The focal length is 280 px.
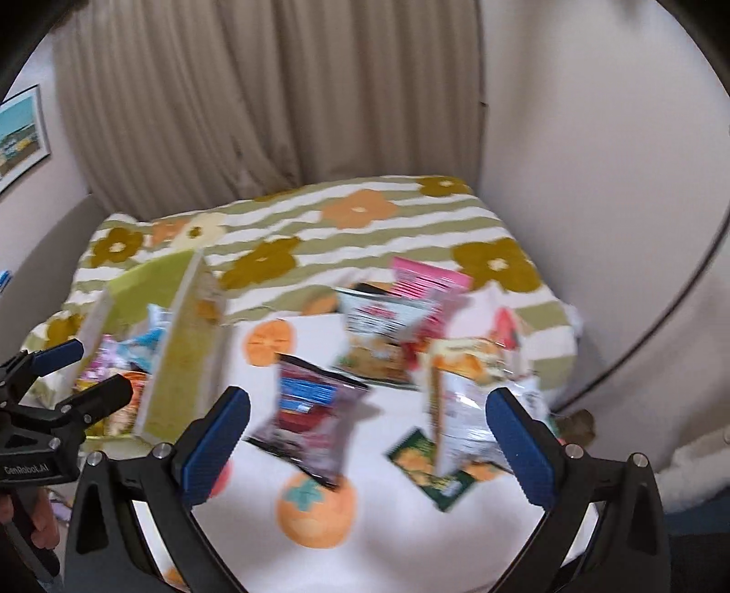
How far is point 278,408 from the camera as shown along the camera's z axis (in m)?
0.28

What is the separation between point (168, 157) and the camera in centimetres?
107.4

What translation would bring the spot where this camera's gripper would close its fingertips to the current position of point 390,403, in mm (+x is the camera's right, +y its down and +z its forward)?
(30, 81, 216)

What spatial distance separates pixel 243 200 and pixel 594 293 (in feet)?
5.24

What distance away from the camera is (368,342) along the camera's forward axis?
319mm

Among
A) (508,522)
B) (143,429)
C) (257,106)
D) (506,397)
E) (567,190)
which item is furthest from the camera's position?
(257,106)

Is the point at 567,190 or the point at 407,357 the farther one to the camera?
the point at 567,190

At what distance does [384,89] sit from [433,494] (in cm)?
148.7

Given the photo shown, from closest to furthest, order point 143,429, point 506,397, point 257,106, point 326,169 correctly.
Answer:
point 506,397
point 143,429
point 257,106
point 326,169

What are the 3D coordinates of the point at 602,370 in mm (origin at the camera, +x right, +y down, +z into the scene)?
(734, 185, 629)

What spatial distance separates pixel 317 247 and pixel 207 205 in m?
0.99

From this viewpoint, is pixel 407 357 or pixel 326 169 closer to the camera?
pixel 407 357

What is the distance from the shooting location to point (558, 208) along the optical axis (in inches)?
30.50

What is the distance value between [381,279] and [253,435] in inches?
22.60

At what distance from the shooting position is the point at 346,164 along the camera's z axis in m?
1.30

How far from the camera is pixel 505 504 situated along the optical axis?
0.23 meters

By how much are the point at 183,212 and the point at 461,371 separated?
1755 mm

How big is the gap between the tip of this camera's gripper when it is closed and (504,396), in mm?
62

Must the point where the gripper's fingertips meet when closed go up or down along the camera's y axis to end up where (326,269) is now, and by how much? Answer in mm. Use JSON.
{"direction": "up", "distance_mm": 161}

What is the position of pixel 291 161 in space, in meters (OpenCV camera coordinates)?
(-0.383, -0.759, 1.239)

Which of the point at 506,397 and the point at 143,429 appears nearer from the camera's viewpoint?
the point at 506,397

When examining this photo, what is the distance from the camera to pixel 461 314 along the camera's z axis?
0.43m

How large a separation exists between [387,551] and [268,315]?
61.6 centimetres

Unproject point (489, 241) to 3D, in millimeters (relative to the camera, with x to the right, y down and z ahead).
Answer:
(404, -230, 842)

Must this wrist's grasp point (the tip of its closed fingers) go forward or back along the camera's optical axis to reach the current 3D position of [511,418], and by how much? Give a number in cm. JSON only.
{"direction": "back", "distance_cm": 4.5}

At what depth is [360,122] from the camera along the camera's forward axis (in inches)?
44.90

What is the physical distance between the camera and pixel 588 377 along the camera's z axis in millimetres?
692
